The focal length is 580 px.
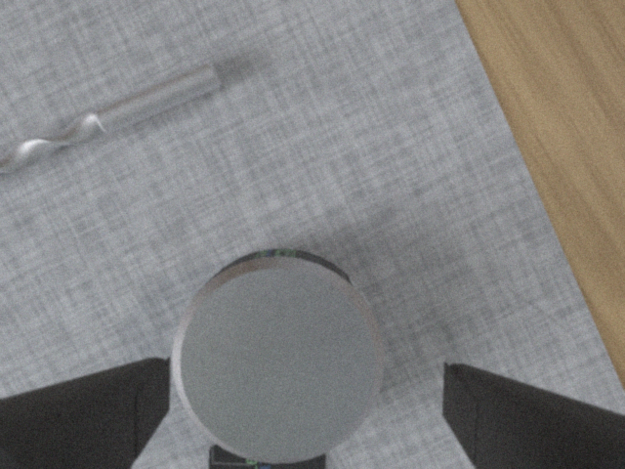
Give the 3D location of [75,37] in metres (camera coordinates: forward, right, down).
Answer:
(0.248, -0.102, -0.085)

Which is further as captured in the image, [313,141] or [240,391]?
[313,141]

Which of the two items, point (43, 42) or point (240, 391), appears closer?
point (240, 391)

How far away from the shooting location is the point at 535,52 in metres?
0.250

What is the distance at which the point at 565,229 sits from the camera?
0.846 ft

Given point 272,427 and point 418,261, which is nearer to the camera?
point 272,427

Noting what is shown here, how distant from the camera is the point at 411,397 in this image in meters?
0.264

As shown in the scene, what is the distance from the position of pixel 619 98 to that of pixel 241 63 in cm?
16.6

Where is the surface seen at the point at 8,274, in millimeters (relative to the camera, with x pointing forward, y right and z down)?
(257, -136, 18)

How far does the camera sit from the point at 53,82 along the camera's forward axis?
0.818 ft

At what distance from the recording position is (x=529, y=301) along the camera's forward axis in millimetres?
260

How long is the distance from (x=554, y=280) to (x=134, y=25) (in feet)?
0.709

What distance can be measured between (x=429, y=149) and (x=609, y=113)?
0.265ft

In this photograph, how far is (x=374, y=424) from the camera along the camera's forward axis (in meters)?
0.265

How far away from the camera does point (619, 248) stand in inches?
10.20

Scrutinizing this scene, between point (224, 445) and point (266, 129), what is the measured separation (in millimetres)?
133

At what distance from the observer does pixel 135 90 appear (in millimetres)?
250

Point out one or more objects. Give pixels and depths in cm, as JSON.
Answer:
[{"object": "can", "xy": [278, 357], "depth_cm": 22.6}]
